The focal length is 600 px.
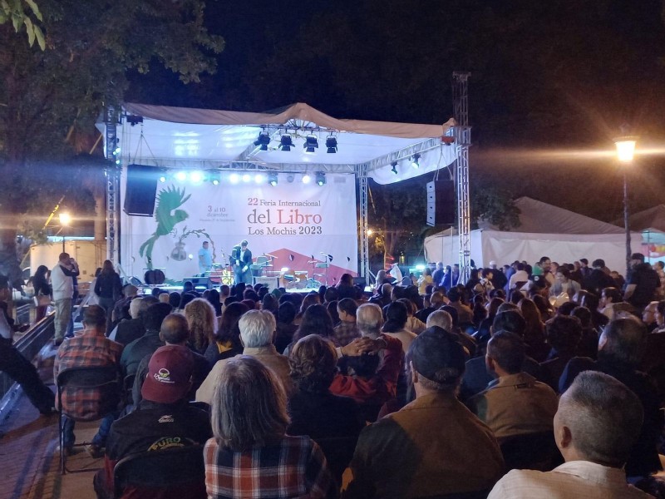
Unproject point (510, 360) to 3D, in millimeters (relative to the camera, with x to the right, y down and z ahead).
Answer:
(891, 555, 2996)

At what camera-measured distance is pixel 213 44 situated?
39.5 feet

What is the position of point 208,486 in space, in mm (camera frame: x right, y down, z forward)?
(-430, 819, 2076)

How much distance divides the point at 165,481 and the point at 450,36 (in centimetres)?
2158

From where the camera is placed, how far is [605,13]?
870 inches

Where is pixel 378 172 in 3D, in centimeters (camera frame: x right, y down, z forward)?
(126, -210, 1638)

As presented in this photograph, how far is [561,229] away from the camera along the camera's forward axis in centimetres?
1758

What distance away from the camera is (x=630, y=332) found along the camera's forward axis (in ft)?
10.5

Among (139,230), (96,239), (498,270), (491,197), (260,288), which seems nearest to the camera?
(260,288)

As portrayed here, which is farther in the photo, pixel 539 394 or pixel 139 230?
pixel 139 230

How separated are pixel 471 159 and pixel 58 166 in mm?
14111

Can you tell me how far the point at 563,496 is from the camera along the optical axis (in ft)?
4.56

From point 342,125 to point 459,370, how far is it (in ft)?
30.4

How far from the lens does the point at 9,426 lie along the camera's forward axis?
612 cm

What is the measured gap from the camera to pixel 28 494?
14.1 feet

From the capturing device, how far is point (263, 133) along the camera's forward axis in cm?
1198

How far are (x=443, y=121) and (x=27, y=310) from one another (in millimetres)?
15368

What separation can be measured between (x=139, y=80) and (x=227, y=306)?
698 inches

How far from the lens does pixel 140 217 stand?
48.8 ft

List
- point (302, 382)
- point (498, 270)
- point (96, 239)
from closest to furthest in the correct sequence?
1. point (302, 382)
2. point (498, 270)
3. point (96, 239)

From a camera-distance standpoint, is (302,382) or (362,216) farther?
(362,216)

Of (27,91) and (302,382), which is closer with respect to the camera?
(302,382)

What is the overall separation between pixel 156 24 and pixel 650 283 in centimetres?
949
